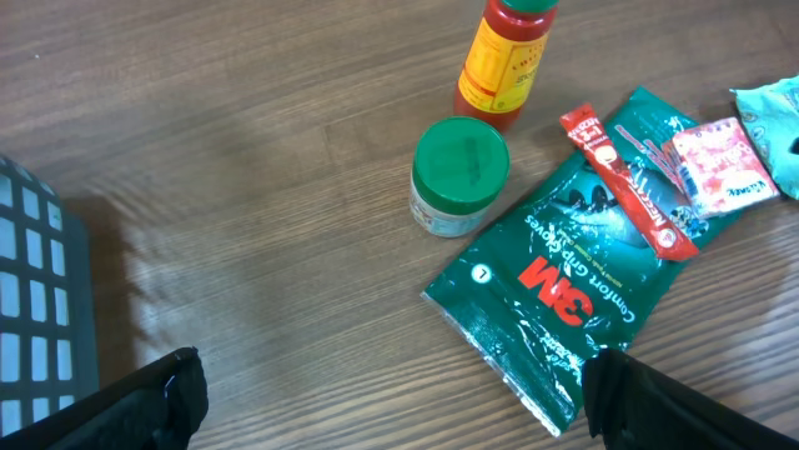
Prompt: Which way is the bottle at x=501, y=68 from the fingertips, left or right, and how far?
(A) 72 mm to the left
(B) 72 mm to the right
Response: B

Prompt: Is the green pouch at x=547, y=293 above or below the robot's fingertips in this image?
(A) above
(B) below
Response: A

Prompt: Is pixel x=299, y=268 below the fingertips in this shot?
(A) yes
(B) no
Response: B

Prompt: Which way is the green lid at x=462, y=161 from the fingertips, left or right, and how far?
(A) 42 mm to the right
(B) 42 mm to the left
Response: A

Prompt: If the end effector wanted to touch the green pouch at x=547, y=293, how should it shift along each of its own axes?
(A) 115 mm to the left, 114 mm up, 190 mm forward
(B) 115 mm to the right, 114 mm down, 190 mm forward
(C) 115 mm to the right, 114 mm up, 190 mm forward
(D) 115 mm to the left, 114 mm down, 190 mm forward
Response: B

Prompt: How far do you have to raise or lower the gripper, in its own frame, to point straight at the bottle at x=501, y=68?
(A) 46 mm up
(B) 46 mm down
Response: A

